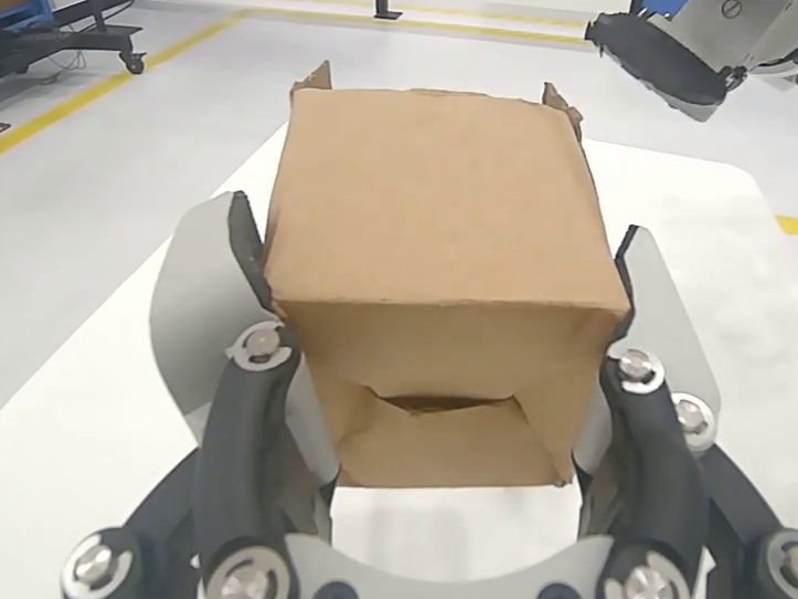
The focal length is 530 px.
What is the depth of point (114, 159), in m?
1.743
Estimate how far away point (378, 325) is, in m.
0.094
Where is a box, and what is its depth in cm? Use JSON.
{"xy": [444, 277], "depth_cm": 9.5}
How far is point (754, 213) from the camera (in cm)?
58.9
